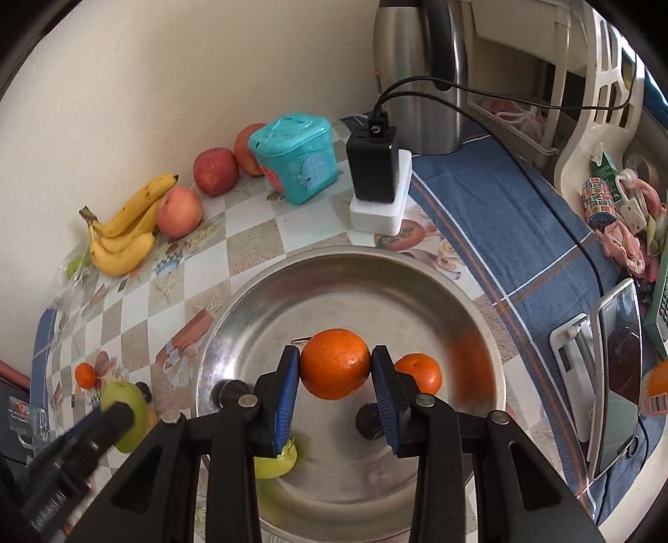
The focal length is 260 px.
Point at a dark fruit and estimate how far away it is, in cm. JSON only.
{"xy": [367, 419], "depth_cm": 15.2}
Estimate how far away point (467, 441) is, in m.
0.062
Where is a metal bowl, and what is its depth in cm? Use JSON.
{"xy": [346, 490], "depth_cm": 14.5}
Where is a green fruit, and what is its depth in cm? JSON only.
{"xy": [126, 391], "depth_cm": 10.9}
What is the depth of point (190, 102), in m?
0.279
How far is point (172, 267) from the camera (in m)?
0.289
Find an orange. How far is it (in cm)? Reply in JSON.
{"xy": [335, 362], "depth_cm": 10.5}
